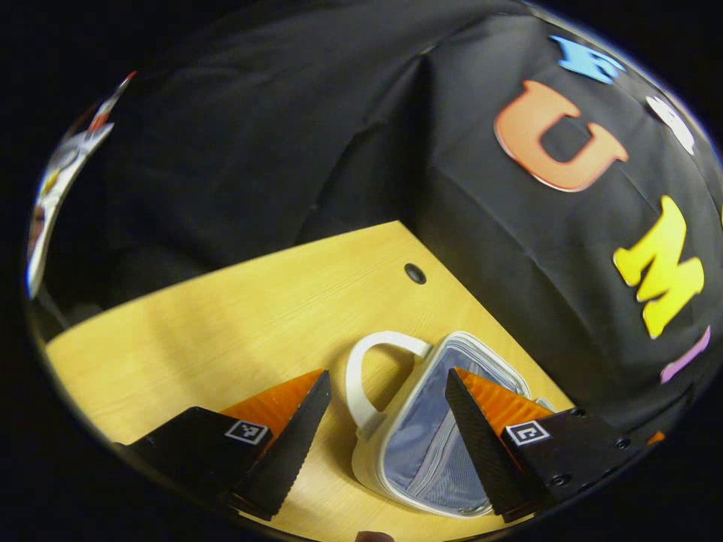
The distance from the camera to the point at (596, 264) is 14 inches.
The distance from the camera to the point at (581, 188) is 14 inches.
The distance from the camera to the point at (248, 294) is 10 inches.
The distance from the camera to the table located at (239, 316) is 9 inches.
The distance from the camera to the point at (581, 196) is 14 inches.
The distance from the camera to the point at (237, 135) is 16 inches.
